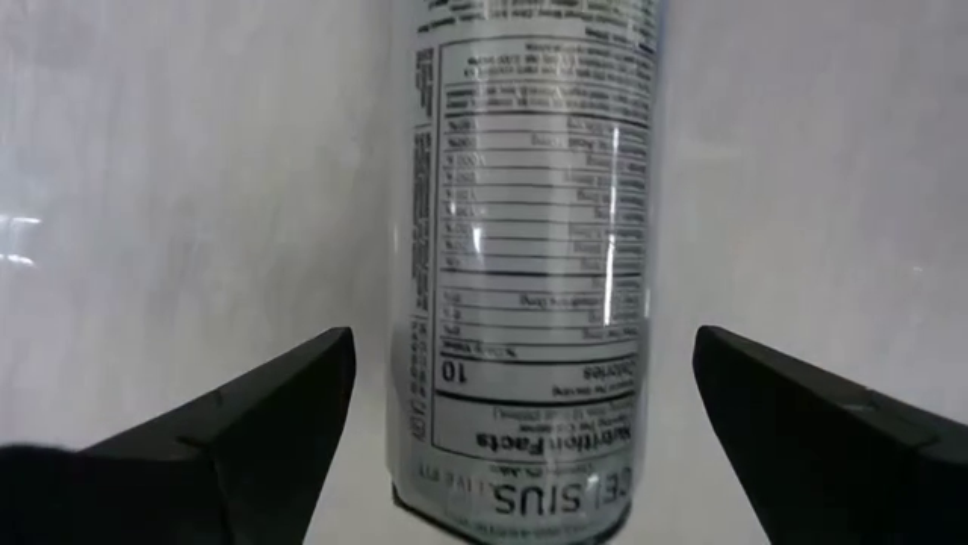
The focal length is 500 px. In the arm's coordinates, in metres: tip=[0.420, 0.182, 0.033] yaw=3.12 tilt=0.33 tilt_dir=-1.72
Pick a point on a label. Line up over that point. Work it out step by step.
Label: at (527, 259)
Going straight down, the gripper lands at: (532, 357)
Error right in the picture ≈ -0.005 m
Error up in the picture ≈ 0.021 m
Picture right, in the arm's axes = (cos(yaw), sin(yaw)) = (cos(3.12), sin(3.12)) = (-1.000, 0.022)
Picture up, in the arm's axes = (-sin(yaw), cos(yaw)) = (-0.022, -1.000)
Move = error right × picture right + error up × picture up = -0.005 × (-1.000, 0.022) + 0.021 × (-0.022, -1.000) = (0.005, -0.021) m
Target = tip + move = (0.420, 0.182) + (0.005, -0.021) = (0.425, 0.161) m
Length of the move = √(0.005² + (-0.021)²) = 0.022 m
Lined up to begin with (within 0.02 m)? 0.022 ≥ 0.02, so no
